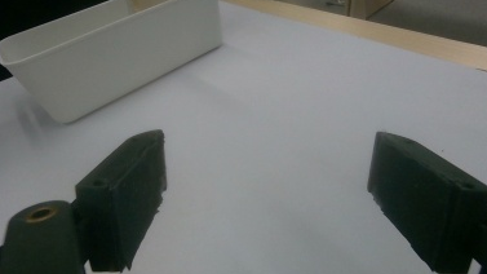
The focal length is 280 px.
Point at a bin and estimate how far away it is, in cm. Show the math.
Pixel: (116, 43)
Edge pixels: (23, 84), (218, 14)
Apparent size = sqrt((218 - 23)^2 + (84 - 14)^2) = 207 px
Actual size: about 25.9 cm
Distance from the camera = focal length * actual size / apparent size = 280 * 25.9 / 207 = 35.0 cm
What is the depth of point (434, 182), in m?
0.069
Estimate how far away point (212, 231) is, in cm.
22.3
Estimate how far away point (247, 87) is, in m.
0.355
